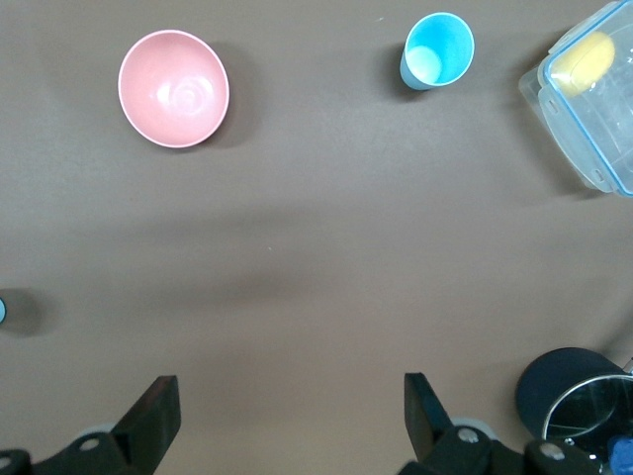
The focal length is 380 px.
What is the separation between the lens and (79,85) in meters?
0.509

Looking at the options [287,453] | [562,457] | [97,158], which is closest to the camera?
[562,457]

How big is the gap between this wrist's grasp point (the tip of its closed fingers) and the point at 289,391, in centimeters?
46.1

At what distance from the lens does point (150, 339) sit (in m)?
0.577

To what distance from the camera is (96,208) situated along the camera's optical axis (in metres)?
0.540

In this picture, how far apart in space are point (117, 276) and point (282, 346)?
26.4 cm

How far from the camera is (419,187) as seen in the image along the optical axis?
52.8 centimetres

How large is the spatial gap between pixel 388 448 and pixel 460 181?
43.0 cm

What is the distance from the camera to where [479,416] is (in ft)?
1.948

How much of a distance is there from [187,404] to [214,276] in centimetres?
21.5

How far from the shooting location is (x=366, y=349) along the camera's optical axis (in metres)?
0.575

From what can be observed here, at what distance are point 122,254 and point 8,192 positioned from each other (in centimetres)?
17.9

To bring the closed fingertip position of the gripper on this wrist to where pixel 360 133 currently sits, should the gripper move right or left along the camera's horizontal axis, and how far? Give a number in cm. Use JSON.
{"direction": "right", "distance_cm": 6.7}

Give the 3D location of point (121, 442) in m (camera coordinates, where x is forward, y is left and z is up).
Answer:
(0.110, 0.058, -0.059)

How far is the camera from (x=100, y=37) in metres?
0.497

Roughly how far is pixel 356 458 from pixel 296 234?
1.239ft

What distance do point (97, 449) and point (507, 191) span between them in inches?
21.58

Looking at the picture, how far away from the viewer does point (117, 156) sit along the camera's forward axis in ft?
1.724

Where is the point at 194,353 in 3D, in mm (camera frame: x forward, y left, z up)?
(580, 189, -174)

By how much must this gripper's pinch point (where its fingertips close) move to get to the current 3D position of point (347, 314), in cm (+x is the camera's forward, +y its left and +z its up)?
(40.1, -5.3, -5.1)

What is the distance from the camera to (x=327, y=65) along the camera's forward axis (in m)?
0.500

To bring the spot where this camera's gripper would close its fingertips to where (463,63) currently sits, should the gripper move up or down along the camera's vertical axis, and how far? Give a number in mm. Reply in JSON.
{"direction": "up", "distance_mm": 261}

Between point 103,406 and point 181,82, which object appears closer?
point 181,82

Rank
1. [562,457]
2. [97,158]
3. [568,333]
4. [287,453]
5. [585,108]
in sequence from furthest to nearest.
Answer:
1. [287,453]
2. [568,333]
3. [97,158]
4. [585,108]
5. [562,457]

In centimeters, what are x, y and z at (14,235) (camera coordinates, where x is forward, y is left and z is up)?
(54.8, 44.0, 0.6)

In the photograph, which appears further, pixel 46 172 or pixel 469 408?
pixel 469 408

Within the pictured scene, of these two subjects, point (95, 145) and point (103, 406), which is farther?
point (103, 406)
